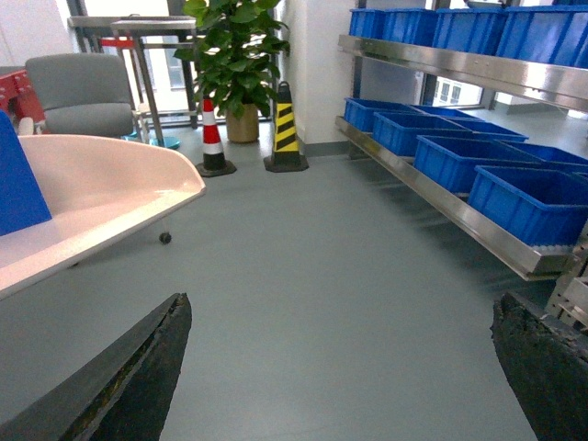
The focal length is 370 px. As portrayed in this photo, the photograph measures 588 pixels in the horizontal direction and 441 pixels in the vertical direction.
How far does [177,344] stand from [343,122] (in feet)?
8.535

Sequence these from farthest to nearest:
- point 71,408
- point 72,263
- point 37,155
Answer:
point 37,155 > point 72,263 > point 71,408

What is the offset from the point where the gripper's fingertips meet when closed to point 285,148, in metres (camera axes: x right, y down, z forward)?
(-0.117, -0.584, 2.524)

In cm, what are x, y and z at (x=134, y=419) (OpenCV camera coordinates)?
(-3.4, 4.0, 7.5)

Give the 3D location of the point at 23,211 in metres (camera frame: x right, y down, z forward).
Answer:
(-0.194, -0.011, 0.257)

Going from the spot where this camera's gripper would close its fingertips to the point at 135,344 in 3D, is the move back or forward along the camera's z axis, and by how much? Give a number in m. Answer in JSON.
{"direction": "back", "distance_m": 0.024}

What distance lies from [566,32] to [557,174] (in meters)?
0.709

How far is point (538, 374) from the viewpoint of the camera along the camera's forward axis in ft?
0.259

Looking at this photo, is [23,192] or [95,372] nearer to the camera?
[95,372]

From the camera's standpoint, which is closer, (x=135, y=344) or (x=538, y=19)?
(x=135, y=344)

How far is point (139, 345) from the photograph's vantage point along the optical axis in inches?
3.01

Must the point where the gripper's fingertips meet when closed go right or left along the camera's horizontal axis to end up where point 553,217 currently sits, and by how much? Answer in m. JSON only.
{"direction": "right", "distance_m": 0.822}

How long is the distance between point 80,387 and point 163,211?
0.206 metres

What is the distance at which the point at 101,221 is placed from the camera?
0.263 m

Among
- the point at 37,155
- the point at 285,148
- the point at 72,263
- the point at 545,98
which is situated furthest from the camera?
the point at 285,148

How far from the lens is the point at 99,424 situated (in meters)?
0.065

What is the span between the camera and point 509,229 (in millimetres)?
1302

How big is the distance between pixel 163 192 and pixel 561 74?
1.201 meters

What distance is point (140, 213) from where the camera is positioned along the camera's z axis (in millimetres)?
242

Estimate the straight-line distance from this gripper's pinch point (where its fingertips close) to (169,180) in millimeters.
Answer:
227

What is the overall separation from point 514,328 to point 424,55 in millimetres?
1791

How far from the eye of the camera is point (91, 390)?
6.6cm

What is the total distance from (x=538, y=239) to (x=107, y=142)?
135.1 cm

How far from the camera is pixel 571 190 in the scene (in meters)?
1.510

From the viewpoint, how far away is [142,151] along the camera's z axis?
29.4 cm

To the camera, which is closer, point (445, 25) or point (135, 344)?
point (135, 344)

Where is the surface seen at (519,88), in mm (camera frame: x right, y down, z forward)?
(708, -448, 1182)
